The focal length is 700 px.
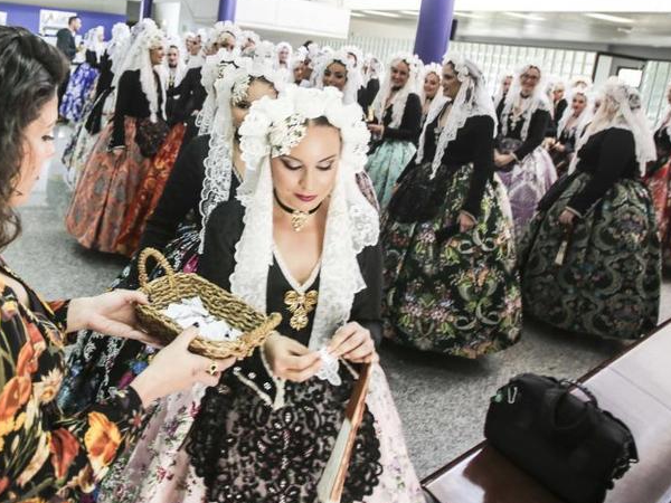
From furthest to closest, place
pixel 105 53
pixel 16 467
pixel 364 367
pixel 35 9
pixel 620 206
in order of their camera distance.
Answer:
pixel 35 9, pixel 105 53, pixel 620 206, pixel 364 367, pixel 16 467

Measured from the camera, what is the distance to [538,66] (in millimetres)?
5861

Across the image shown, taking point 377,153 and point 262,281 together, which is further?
point 377,153

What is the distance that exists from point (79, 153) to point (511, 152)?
11.7 feet

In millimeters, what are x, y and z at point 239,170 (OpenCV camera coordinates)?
(-318, -270, 2309)

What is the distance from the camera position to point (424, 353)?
3.77 m

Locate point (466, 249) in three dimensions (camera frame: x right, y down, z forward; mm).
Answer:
(654, -9, 3495)

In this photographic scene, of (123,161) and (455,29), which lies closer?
(123,161)

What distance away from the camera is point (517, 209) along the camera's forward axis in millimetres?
5539

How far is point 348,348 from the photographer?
145 centimetres

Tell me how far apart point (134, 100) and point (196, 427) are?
11.9ft

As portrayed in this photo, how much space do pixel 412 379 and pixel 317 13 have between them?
13982 millimetres

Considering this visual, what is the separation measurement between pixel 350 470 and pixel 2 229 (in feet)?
2.94

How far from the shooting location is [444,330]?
137 inches

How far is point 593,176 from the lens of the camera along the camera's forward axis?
13.5 ft

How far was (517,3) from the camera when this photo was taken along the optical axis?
11.9 meters

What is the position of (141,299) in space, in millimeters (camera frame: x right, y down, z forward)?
(-384, 94, 1372)

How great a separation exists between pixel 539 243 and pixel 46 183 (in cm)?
474

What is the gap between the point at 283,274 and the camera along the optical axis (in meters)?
1.62

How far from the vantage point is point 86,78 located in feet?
34.8

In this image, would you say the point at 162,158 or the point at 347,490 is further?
the point at 162,158

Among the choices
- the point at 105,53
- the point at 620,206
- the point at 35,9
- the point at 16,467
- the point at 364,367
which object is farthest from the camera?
the point at 35,9

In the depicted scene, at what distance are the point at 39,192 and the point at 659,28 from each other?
10668mm
